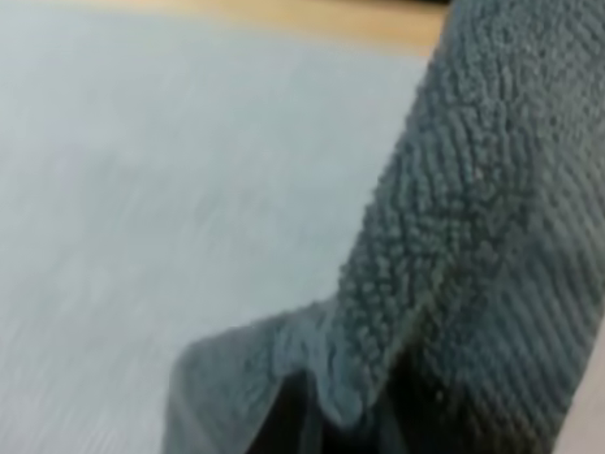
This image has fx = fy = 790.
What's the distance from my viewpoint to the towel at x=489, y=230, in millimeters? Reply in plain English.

From the viewpoint of this photo, the towel at x=489, y=230 is 119 millimeters away.

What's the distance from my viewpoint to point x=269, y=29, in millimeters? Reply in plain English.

From the viewpoint of this photo, point x=269, y=29 is 584 millimeters away.

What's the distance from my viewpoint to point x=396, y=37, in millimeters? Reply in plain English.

From the viewpoint of this photo, point x=396, y=37 is 564 millimeters away.

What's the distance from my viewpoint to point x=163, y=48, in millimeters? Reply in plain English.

From the viewpoint of this photo, point x=163, y=48 is 592 millimeters away.

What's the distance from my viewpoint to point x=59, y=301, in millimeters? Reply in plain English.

From the viewpoint of this photo, point x=59, y=301 is 518 millimeters away.

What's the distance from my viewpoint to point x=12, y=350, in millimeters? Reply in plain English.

From the viewpoint of this photo, point x=12, y=350 is 509 millimeters away.

